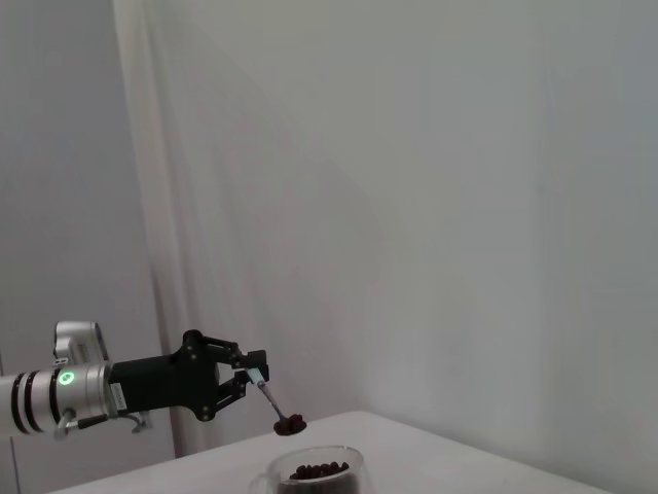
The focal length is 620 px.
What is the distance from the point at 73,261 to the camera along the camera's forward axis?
5.282ft

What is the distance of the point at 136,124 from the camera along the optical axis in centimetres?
178.5

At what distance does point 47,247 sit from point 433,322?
114.7 cm

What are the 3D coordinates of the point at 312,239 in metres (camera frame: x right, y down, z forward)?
(-0.041, -0.016, 1.073)

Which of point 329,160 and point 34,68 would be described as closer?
point 329,160

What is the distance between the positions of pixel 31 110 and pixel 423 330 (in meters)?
1.199

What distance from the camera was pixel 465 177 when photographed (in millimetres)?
741

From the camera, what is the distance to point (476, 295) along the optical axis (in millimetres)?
751

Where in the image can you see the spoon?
[269,399]

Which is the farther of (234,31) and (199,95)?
(199,95)

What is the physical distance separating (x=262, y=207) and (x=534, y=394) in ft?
2.244

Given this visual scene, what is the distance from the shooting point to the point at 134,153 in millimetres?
1673

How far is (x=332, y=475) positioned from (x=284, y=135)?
2.307ft

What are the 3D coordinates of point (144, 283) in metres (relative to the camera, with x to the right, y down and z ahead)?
(-0.517, 0.095, 1.689)

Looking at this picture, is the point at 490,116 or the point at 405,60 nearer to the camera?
the point at 490,116

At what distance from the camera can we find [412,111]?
2.651ft

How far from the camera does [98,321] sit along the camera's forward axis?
1.641 metres

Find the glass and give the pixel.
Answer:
(351,464)

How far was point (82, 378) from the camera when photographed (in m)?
0.581
